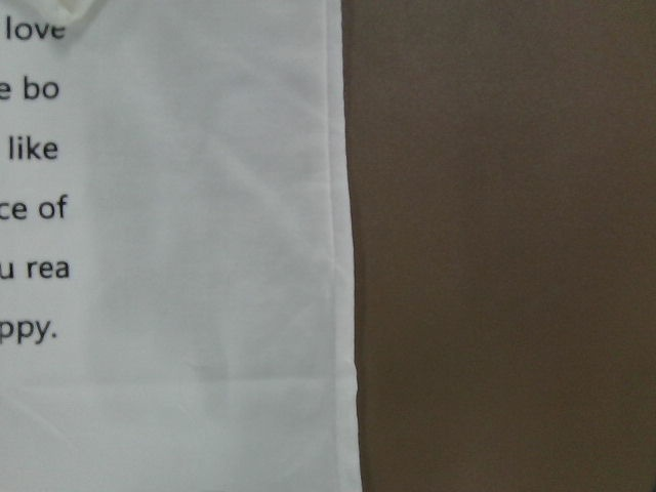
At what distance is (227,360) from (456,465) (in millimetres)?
92

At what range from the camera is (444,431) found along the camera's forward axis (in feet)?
0.564

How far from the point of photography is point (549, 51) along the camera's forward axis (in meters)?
0.168

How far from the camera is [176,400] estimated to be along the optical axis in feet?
0.574

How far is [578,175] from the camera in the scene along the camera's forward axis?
0.169m

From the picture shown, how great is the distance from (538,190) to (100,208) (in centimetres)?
15.9

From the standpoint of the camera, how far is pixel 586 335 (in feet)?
0.554

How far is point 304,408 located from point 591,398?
10.3 cm

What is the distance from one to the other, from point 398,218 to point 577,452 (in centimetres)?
10.6

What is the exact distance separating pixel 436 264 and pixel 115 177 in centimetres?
12.2

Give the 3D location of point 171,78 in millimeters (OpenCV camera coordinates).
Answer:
(-58, -61, 173)

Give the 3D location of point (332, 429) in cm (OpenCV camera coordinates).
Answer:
(0.1, 6.7, 17.2)

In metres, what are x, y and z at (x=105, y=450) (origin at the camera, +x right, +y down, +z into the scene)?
(-0.084, 0.077, 0.176)

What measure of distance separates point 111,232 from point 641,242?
191 millimetres

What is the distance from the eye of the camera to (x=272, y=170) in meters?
0.172

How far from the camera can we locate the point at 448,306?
17.1cm

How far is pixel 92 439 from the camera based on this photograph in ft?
0.580

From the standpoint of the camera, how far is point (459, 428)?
0.563 ft
